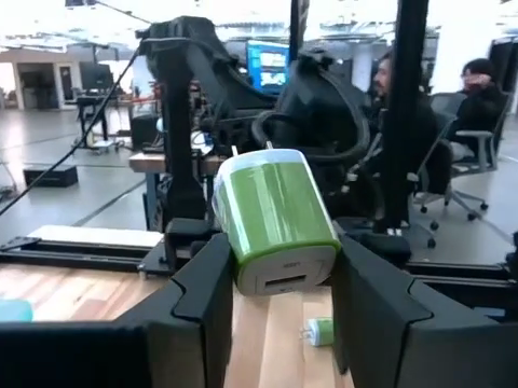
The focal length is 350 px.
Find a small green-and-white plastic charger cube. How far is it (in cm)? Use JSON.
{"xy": [273, 231], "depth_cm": 9.1}
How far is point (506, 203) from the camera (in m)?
3.325
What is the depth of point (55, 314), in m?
0.540
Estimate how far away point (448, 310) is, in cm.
6.2
